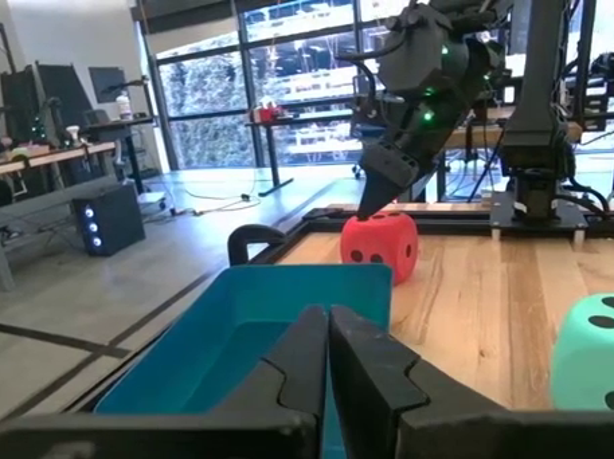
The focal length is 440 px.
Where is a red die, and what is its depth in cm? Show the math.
Pixel: (382, 239)
Endpoints: (340, 248), (417, 248)
Apparent size = 417 - 340 = 77 px
True size ≈ 10.0 cm
Distance = focal length * true size / apparent size = 440 * 10.0 / 77 = 57.1 cm
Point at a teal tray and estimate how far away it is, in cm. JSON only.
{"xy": [204, 354], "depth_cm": 42.6}
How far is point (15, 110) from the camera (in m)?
3.418
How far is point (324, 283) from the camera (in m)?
0.468
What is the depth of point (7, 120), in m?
3.411
